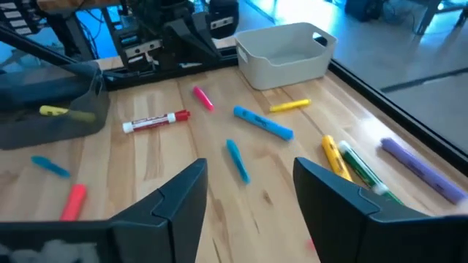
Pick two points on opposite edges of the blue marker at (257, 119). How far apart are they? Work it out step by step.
Actual size ~ 12.1 cm
Endpoints: (234, 108), (293, 137)
Size in pixels = sqrt((293 - 234)**2 + (137 - 108)**2) = 66 px
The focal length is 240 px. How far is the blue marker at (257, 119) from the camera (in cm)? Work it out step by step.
Distance from the camera = focal length * actual size / size in pixels = 240 * 12.1 / 66 = 44.0 cm
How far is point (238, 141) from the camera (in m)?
0.406
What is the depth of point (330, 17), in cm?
312.7
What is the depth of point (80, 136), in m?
0.433
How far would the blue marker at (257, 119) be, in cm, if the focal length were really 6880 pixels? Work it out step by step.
Distance from the camera = focal length * actual size / size in pixels = 6880 * 12.1 / 66 = 1261.3 cm
